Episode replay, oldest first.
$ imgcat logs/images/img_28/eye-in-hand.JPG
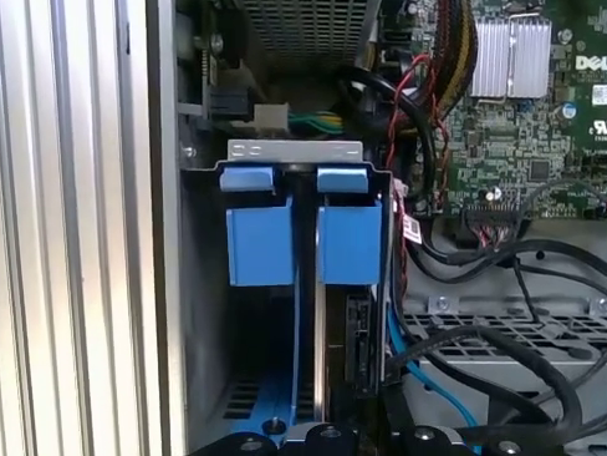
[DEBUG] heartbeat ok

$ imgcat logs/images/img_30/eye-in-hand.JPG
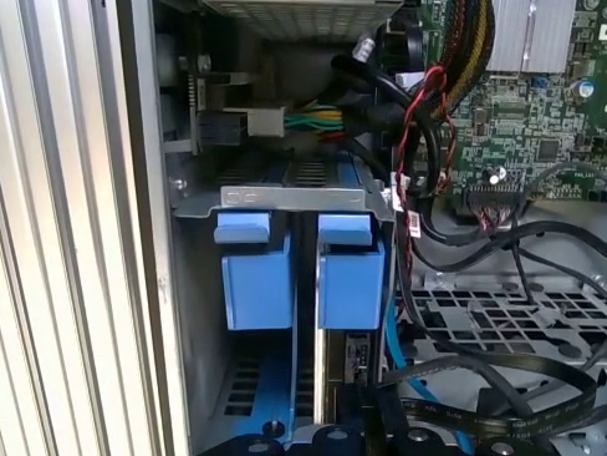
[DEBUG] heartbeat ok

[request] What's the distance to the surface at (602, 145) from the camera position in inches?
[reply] 11 in.
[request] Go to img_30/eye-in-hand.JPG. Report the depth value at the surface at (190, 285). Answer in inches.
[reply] 7 in.
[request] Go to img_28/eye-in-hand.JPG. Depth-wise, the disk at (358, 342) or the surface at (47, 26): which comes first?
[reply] The disk at (358, 342).
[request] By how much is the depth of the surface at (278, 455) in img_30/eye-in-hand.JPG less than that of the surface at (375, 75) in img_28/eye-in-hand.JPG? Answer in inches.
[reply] 5 in.
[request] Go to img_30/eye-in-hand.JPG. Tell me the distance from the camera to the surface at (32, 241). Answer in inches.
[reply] 13 in.
